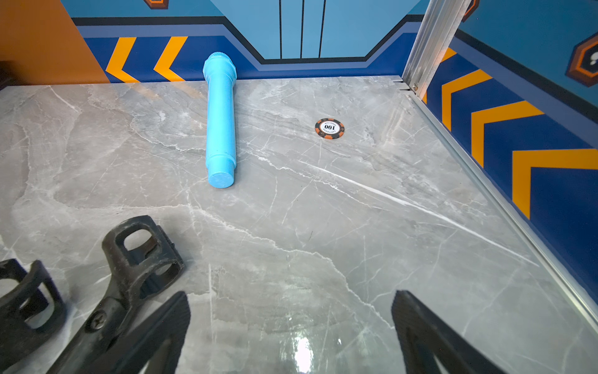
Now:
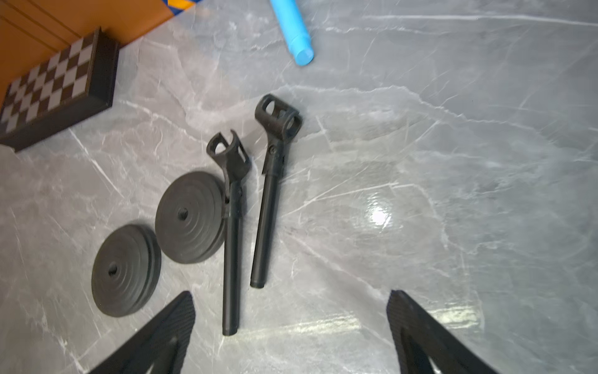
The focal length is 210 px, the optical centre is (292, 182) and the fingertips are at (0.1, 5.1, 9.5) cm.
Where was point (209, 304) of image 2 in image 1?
out of view
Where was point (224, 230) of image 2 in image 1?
out of view
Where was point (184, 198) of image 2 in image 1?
out of view
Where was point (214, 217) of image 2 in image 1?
out of view
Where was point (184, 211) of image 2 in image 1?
out of view
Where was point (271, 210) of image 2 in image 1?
out of view
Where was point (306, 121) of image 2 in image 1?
[193, 268]
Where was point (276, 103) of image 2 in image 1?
[151, 232]
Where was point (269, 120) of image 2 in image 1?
[118, 261]
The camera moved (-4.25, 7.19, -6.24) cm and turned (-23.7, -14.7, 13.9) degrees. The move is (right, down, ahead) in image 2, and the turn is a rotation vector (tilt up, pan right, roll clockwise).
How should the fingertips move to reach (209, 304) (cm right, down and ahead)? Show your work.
In image 1: out of view, so can't triangulate
Estimated depth: about 24.7 cm
Right of the camera: about -9.8 cm
Down from the camera: about 13.4 cm
Offset = (right, down, depth) - fingertips = (-9.8, 13.4, 24.7) - (0.1, 5.1, 9.5) = (-9.9, 8.3, 15.2) cm
Is that point where the fingertips would close? no
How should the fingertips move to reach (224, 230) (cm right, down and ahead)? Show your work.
In image 1: out of view, so can't triangulate
Estimated depth: about 25.1 cm
Right of the camera: about -8.1 cm
Down from the camera: about 5.3 cm
Offset = (right, down, depth) - fingertips = (-8.1, 5.3, 25.1) - (0.1, 5.1, 9.5) = (-8.2, 0.2, 15.6) cm
Is that point where the fingertips would close? no
